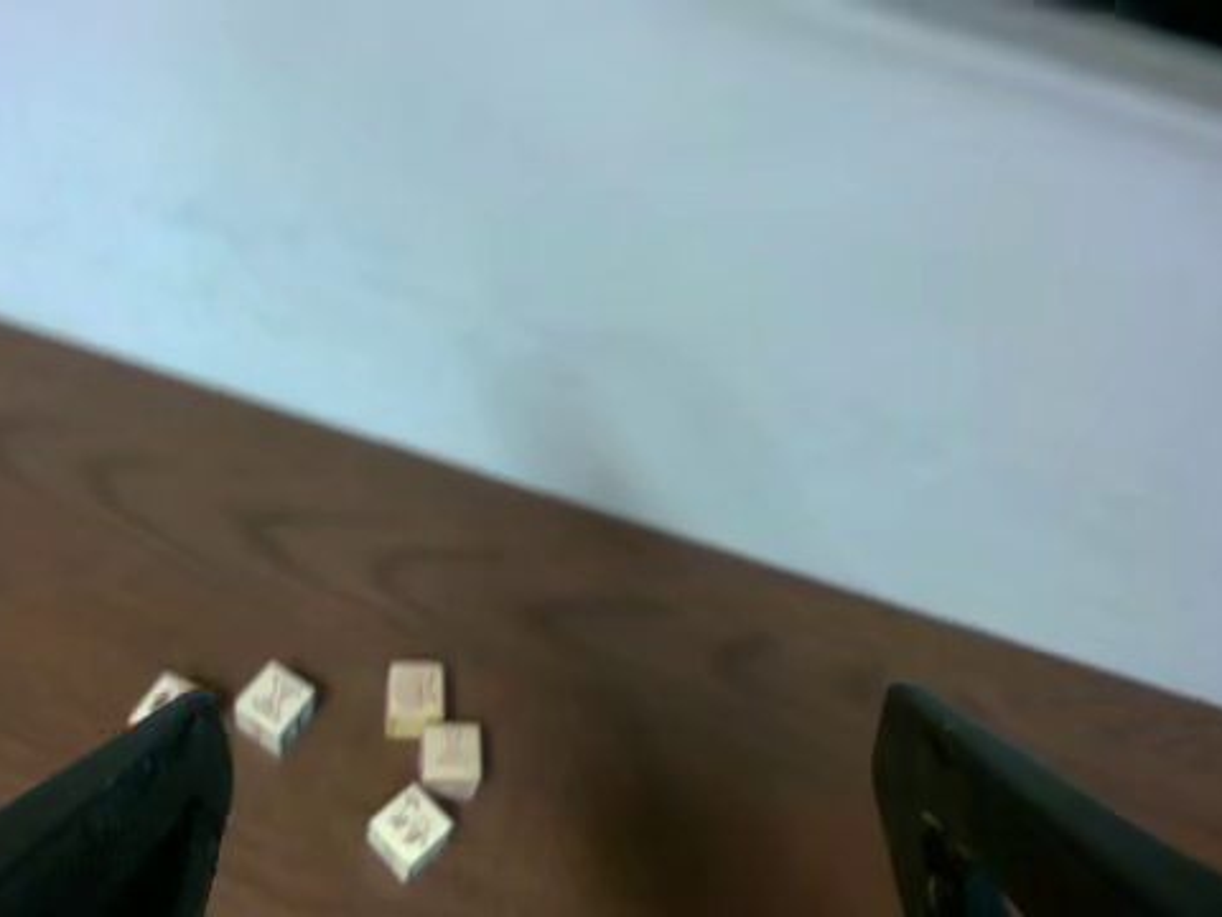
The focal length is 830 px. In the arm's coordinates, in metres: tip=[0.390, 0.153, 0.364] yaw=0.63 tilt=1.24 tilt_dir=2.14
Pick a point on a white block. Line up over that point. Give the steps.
White block: pixel (411, 826)
Going straight down, the gripper lands: below the picture
Error right in the picture ≈ -0.005 m
Error up in the picture ≈ 0.122 m
Picture right, in the arm's axes = (cos(yaw), sin(yaw)) = (cos(0.63), sin(0.63)) = (0.808, 0.589)
Picture up, in the arm's axes = (-sin(yaw), cos(yaw)) = (-0.589, 0.808)
Move = error right · picture right + error up · picture up = -0.005 · (0.808, 0.589) + 0.122 · (-0.589, 0.808) = (-0.076, 0.096) m
Target = tip + move = (0.390, 0.153) + (-0.076, 0.096) = (0.314, 0.249) m
Length of the move = √((-0.076)² + 0.096²) = 0.122 m
Lined up before moving (within 0.02 m)? 0.122 ≥ 0.02, so no
